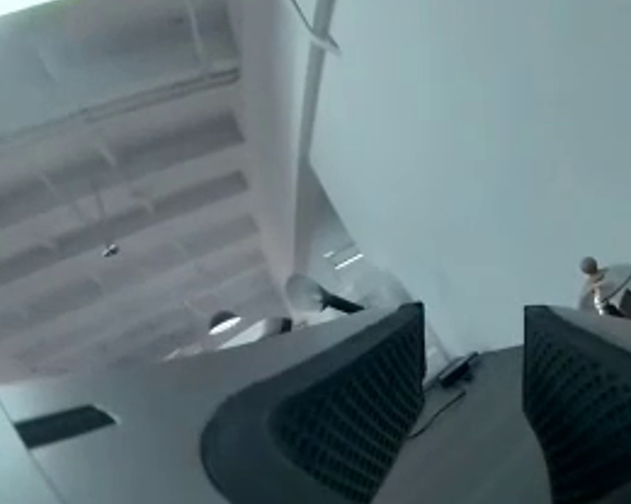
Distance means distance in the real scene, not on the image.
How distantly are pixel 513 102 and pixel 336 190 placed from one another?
144.3 centimetres

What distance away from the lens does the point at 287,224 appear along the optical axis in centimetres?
370.0

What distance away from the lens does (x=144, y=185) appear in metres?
4.448

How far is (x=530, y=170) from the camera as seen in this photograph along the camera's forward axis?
0.700 m

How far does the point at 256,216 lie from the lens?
6046 mm

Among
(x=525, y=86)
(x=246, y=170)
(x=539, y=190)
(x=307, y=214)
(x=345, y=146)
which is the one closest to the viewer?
(x=525, y=86)

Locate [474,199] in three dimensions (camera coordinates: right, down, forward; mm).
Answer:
(433, -130, 952)

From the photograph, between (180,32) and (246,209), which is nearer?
(180,32)

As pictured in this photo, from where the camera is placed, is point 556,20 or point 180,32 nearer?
point 556,20

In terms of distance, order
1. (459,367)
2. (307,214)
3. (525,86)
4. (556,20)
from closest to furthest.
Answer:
(556,20)
(525,86)
(459,367)
(307,214)

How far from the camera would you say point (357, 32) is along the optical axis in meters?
1.110

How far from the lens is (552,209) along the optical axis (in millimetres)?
696

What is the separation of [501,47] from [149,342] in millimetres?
8432

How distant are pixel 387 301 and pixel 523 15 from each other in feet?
4.551

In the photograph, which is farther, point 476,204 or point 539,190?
point 476,204

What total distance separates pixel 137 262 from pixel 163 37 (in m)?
3.974

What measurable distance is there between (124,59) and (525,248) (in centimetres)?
307.0

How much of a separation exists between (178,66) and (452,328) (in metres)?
2.819

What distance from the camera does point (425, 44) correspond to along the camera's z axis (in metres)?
0.815

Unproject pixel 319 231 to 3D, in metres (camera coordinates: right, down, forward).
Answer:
(0.032, -0.198, 3.734)

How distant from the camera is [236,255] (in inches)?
265.20

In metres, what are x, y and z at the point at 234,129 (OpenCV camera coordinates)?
(-0.989, -1.350, 4.250)

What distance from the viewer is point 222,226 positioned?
596.6 cm
